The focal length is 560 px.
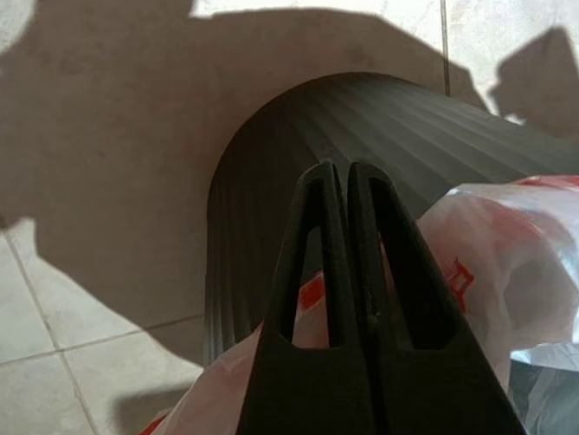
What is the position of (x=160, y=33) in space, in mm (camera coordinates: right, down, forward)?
(-76, -109, 330)

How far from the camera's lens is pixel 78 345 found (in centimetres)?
41.1

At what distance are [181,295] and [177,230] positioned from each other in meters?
0.053

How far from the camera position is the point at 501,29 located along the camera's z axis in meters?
0.366

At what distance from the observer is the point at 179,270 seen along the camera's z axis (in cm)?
40.0

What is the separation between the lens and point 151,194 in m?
0.372

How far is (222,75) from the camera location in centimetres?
34.7

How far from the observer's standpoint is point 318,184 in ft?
0.397

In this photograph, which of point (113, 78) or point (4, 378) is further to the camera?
point (4, 378)

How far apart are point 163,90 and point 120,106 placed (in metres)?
0.028

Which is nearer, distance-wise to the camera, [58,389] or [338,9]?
[338,9]

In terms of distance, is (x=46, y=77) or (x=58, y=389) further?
(x=58, y=389)

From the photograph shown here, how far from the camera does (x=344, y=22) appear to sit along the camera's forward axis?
13.64 inches

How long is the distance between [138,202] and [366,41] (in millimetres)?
182

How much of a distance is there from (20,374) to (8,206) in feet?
0.442

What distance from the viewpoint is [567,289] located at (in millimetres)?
120

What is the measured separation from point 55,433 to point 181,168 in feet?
0.790

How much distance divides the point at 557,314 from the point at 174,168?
0.938 feet

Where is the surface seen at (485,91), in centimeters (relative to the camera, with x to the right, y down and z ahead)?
(13.5, -8.7, 38.4)

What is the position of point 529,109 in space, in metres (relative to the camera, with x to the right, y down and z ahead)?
(0.170, -0.077, 0.395)

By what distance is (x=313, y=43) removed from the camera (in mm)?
349
